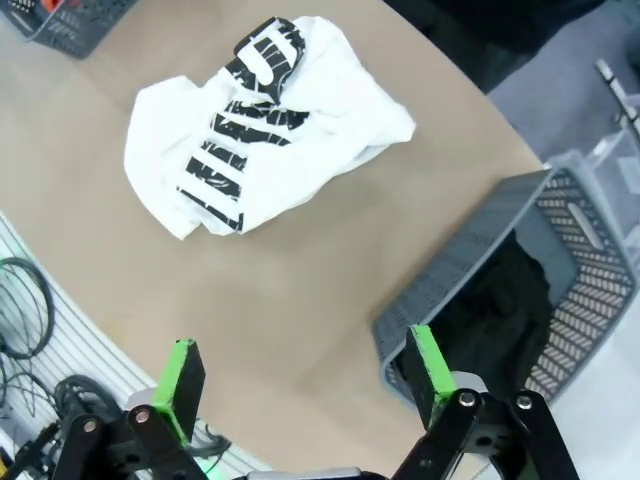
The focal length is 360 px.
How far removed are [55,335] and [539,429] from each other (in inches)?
31.79

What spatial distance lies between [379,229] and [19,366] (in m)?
0.83

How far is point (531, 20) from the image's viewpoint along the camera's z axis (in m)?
0.39

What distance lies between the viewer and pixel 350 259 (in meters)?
0.45

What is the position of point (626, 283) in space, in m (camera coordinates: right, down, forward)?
(0.398, 0.044, 0.351)

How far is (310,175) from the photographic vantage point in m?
0.38

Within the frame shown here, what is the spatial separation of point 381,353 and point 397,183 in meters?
0.20

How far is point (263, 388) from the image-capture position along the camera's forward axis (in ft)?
1.53

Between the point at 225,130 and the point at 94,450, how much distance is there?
353 mm

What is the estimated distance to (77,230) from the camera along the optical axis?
0.43m

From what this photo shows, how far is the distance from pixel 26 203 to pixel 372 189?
50.7 centimetres

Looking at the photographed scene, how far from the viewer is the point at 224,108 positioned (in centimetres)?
37.3

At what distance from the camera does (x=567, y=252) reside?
45.0 cm

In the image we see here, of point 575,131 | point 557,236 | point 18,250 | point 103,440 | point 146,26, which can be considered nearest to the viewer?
point 103,440

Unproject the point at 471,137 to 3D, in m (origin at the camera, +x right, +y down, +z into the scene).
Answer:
(0.194, -0.144, 0.427)

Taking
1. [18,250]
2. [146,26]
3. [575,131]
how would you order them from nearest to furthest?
1. [146,26]
2. [18,250]
3. [575,131]

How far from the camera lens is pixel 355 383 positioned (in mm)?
470

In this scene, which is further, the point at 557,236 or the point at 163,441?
the point at 557,236

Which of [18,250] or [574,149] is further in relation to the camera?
[574,149]

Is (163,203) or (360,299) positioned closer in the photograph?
(163,203)

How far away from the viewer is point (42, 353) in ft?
1.97

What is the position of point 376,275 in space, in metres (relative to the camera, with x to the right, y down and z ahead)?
(0.070, 0.032, 0.449)

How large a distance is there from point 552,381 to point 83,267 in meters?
0.64
